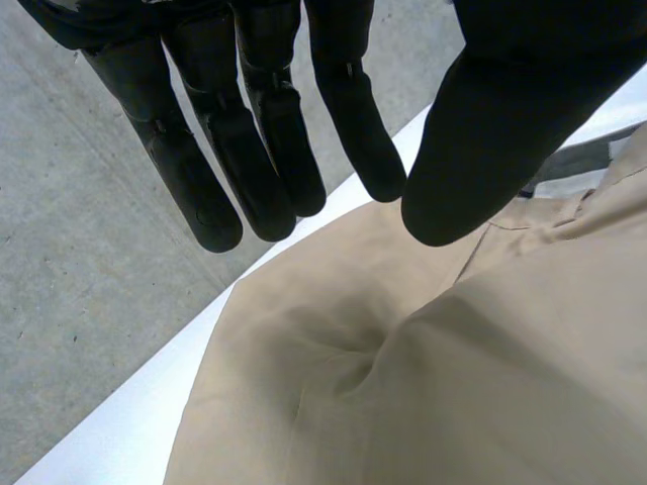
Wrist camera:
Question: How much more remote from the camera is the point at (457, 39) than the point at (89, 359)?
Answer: roughly 38.3 cm

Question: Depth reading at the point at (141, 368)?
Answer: roughly 62.1 cm

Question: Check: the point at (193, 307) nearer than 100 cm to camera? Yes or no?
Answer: yes

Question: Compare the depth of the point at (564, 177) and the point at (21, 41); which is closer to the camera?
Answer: the point at (564, 177)

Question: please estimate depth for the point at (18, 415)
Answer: roughly 54.7 cm

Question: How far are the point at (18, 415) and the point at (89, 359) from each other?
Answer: roughly 10.7 cm

